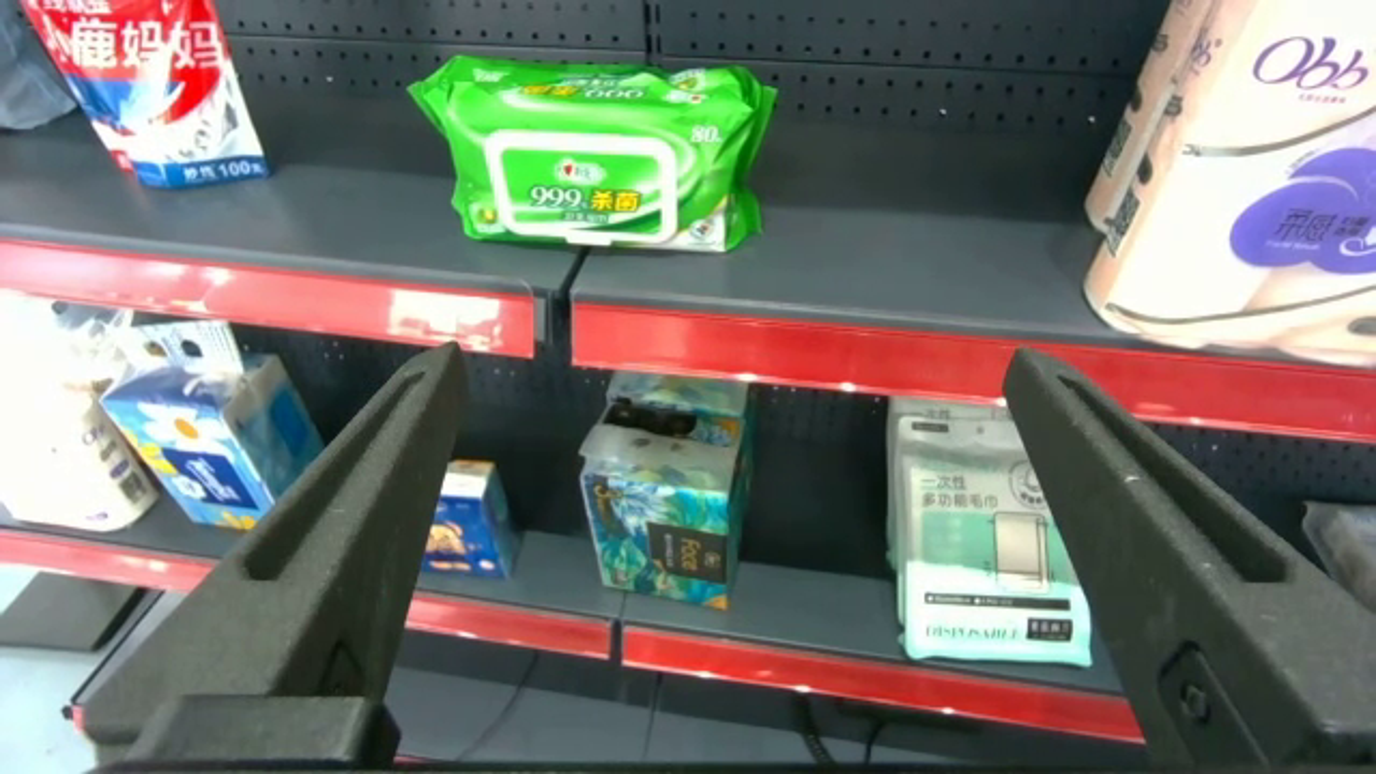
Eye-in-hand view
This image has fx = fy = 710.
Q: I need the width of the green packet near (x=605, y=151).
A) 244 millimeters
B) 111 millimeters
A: B)
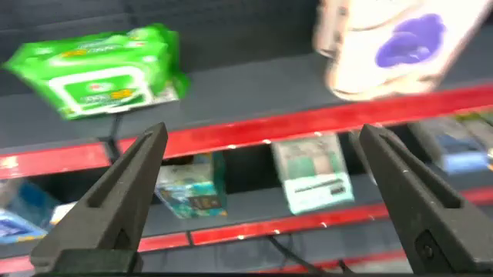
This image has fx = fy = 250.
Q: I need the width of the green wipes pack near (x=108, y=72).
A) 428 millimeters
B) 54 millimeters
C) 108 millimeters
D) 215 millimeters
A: C)
